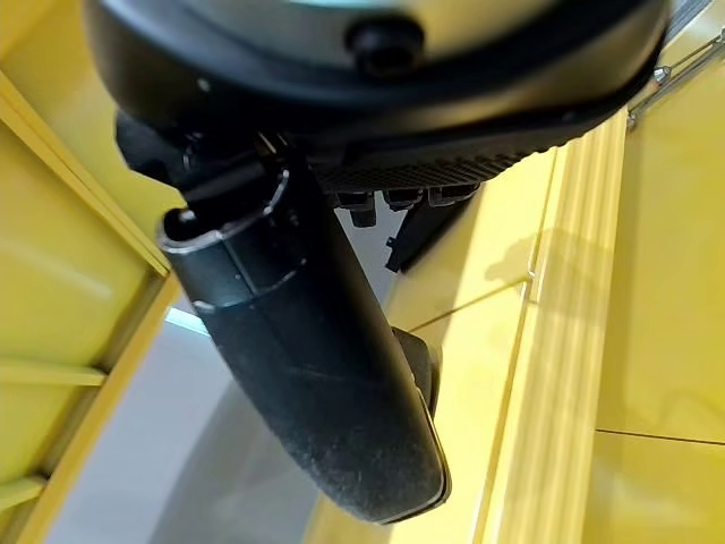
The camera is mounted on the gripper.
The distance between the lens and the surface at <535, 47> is 0.04 m.
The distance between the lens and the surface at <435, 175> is 0.07 m.
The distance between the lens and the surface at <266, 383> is 0.06 m.
